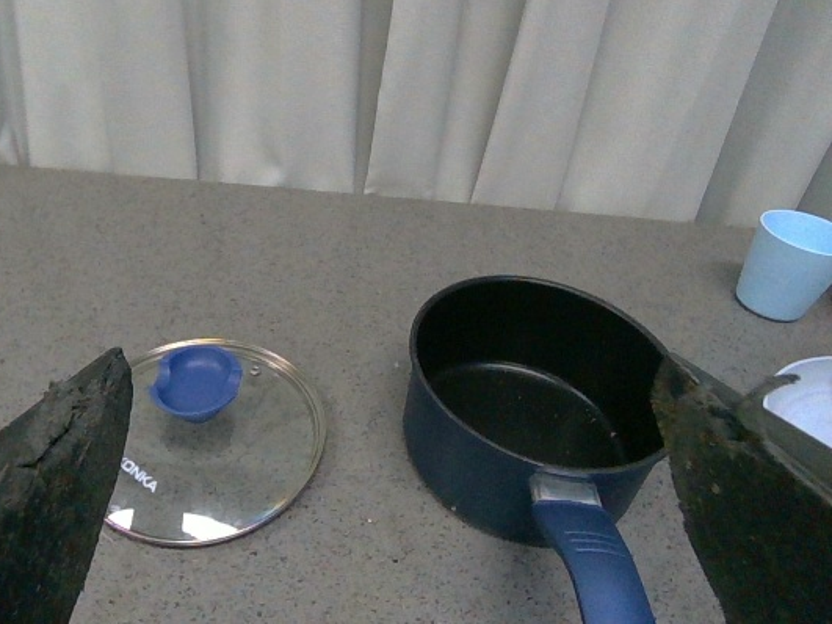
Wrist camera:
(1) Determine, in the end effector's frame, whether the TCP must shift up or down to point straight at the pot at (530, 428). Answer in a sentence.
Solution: In gripper coordinates, the vertical direction toward the pot at (530, 428) is down.
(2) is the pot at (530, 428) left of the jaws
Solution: No
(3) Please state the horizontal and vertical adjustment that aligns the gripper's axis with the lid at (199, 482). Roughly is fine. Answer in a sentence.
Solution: You'd move 9 cm to the left and 25 cm down.
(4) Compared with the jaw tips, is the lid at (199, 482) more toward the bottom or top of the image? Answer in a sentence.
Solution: The lid at (199, 482) is nearer the bottom of the image than the jaw tips.
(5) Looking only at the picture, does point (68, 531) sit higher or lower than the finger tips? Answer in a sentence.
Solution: In the picture, point (68, 531) appears lower than the finger tips.
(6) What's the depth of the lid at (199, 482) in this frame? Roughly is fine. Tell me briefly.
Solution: Approximately 40 cm.
